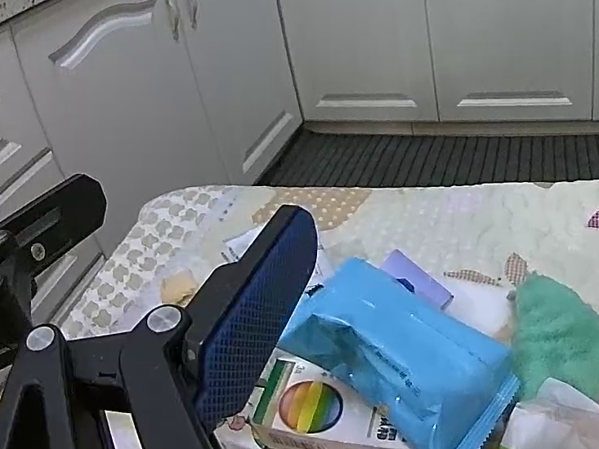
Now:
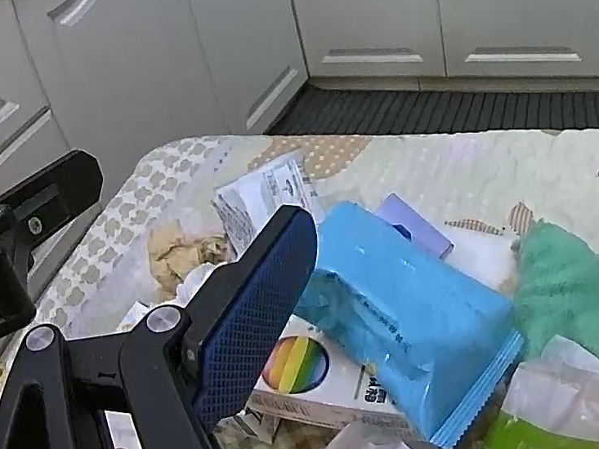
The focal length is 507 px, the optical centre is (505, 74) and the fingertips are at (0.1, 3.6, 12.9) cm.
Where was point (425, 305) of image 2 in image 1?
[430, 353]
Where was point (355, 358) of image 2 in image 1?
[367, 401]
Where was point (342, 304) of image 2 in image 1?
[356, 353]
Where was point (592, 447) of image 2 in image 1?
out of view
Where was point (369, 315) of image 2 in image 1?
[381, 363]
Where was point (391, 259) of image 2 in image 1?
[398, 311]
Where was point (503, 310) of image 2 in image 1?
[502, 356]
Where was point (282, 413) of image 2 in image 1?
out of view
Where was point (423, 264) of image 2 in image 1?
[427, 316]
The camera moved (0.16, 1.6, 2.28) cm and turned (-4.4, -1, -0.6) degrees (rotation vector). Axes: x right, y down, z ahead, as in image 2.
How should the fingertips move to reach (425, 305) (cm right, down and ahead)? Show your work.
Same point in image 1: (430, 353)
Lens distortion: too large to triangulate
Depth by eye ≈ 19.4 cm
Right of the camera ≈ -3.3 cm
Down from the camera ≈ 9.6 cm
Offset = (right, down, depth) − fingertips = (-3.3, 9.6, 19.4) − (0.1, 3.6, 12.9) = (-3.4, 6.0, 6.5) cm
Would the fingertips close on that exact spot? no
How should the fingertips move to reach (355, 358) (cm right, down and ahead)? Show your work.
Same point in image 1: (367, 401)
Lens distortion: too large to triangulate
Depth by eye ≈ 19.4 cm
Right of the camera ≈ -6.7 cm
Down from the camera ≈ 12.7 cm
Offset = (right, down, depth) − fingertips = (-6.7, 12.7, 19.4) − (0.1, 3.6, 12.9) = (-6.8, 9.1, 6.5) cm
Would the fingertips close on that exact spot? no
